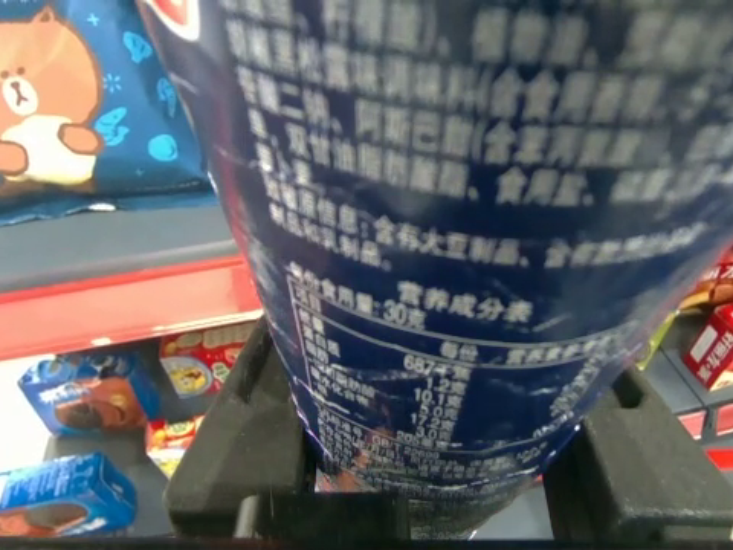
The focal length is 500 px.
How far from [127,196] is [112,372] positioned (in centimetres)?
33.6

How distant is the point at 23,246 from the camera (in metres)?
0.304

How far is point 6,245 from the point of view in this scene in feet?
1.003

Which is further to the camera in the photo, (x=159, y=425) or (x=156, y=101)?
(x=159, y=425)

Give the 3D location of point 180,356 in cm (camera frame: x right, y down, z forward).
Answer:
(-22.1, 9.8, 60.9)

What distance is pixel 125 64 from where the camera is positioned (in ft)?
0.910

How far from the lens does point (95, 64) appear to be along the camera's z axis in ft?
0.890

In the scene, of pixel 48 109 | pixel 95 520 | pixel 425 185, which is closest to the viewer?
pixel 425 185

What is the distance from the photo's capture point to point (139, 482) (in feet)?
2.009

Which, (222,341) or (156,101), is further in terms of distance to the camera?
(222,341)

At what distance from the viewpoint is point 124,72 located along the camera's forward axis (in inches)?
10.93

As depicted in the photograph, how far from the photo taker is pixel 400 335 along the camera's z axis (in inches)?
1.95

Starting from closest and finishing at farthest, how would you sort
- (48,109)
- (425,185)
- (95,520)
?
(425,185) < (48,109) < (95,520)

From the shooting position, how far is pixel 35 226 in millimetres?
316

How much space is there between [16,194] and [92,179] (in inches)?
1.82

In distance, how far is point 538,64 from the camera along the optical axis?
0.030m

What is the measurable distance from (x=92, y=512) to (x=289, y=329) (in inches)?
24.41

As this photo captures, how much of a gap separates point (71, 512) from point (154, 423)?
0.116 meters

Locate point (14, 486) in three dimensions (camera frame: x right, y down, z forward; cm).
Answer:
(-36.0, 21.7, 52.2)

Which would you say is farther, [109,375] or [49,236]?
[109,375]

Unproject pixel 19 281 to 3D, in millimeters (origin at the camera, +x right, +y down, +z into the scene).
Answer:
(-194, 4, 287)

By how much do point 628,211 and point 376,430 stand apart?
4.1 centimetres
